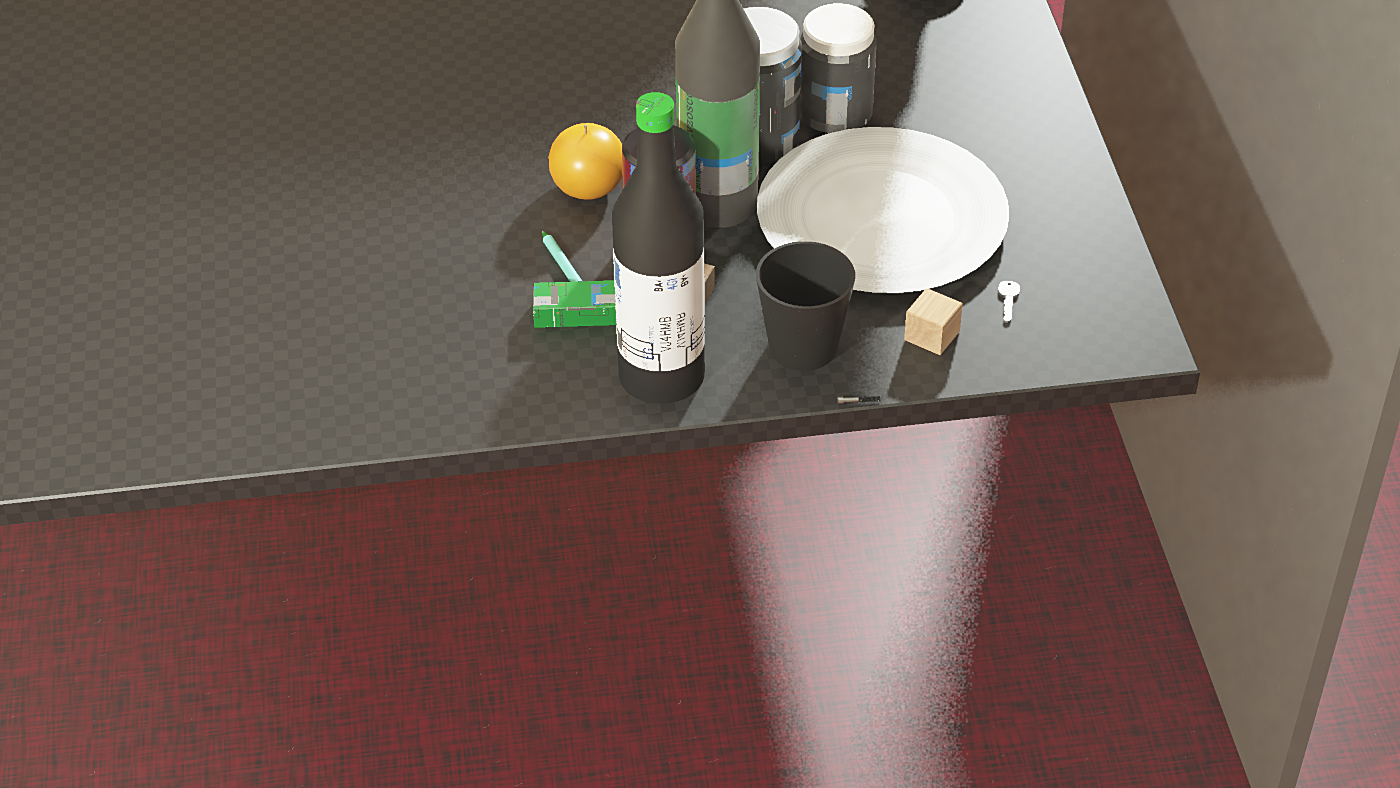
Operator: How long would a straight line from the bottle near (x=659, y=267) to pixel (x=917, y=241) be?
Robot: 1 foot
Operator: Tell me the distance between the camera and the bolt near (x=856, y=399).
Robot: 7 feet
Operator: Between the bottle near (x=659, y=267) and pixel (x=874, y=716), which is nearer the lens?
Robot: the bottle near (x=659, y=267)
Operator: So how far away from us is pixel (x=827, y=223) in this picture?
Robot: 7 feet
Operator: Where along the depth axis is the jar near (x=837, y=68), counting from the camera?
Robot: 8 feet
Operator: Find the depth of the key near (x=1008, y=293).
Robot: 7 feet
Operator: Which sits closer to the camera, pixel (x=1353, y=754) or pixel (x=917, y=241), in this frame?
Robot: pixel (x=917, y=241)
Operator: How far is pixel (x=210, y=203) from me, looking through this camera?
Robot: 8 feet
